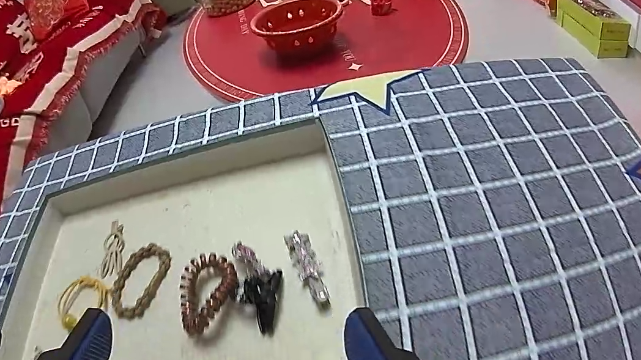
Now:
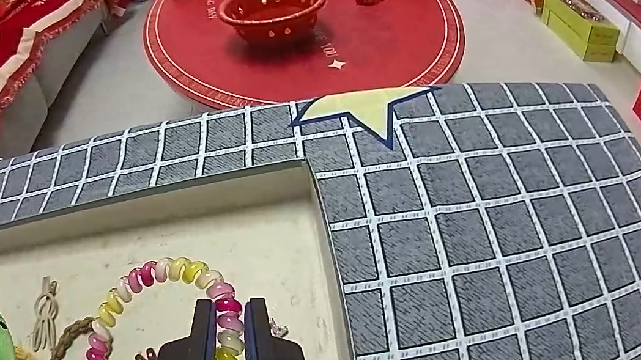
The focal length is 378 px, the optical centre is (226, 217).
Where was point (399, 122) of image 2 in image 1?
[395, 96]
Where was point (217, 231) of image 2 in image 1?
[254, 178]
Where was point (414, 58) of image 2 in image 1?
[422, 58]
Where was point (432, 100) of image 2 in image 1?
[423, 79]
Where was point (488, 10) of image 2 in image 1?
[505, 17]
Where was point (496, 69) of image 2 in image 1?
hidden
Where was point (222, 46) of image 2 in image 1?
[255, 57]
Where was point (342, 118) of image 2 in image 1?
[350, 96]
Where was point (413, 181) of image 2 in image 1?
[405, 135]
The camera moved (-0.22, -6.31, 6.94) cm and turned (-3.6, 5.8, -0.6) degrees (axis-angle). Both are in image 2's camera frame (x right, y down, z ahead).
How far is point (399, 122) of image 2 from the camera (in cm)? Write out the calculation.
Same point in image 1: (395, 96)
Lens distortion: too large to triangulate
Depth ≈ 26.8 cm
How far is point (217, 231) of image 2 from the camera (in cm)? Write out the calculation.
Same point in image 1: (254, 178)
Lens distortion: small
Corrected for the turn = (254, 178) rotated by (3.6, -5.8, 0.6) degrees = (216, 154)
Shift in y = 154 − 231 = -77 px
Pixels from centre = 154 − 217 = -63 px
Depth = (focal length × move down − pixels from centre × move ahead) ÷ shift = (378 × (-6.31) − (-63) × 6.94) ÷ (-77) = (-2385.18 − (-437.22)) ÷ (-77) = -1947.96 ÷ (-77) = 25.3 cm
